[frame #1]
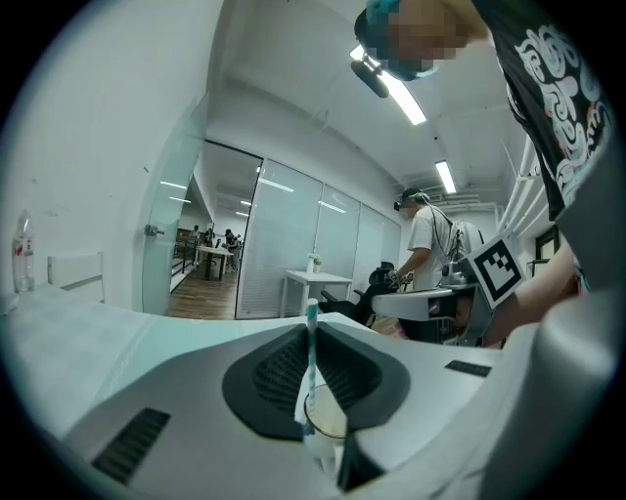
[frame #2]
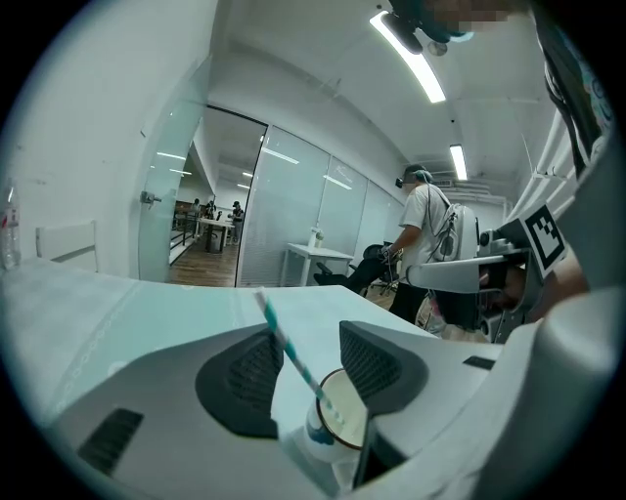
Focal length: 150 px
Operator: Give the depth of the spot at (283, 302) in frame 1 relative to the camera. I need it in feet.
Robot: 6.5 feet
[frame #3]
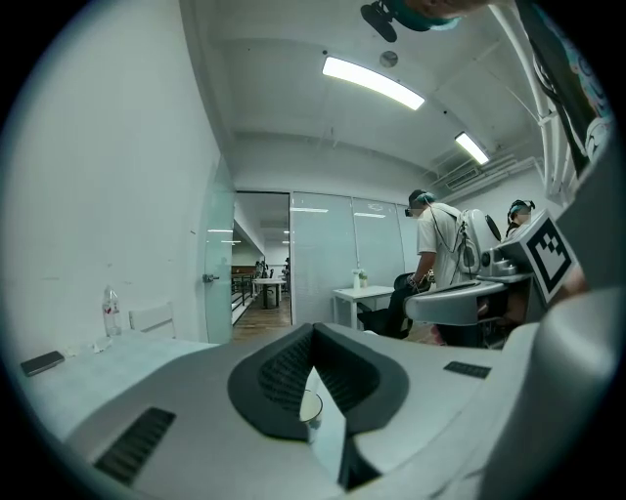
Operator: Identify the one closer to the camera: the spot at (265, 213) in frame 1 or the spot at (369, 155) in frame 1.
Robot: The spot at (265, 213) in frame 1
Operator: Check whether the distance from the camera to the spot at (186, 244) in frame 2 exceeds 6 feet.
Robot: Yep
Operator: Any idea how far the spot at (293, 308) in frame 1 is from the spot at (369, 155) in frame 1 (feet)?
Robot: 11.4 feet
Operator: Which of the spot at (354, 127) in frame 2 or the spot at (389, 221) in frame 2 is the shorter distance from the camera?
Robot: The spot at (354, 127) in frame 2
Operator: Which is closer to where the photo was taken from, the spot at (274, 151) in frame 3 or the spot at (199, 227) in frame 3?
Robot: The spot at (199, 227) in frame 3
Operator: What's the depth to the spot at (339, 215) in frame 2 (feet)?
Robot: 8.6 feet
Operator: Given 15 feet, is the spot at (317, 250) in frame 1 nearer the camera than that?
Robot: Yep
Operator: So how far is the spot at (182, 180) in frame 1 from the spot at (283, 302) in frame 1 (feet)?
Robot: 6.3 feet
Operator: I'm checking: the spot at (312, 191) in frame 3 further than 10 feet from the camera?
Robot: Nope
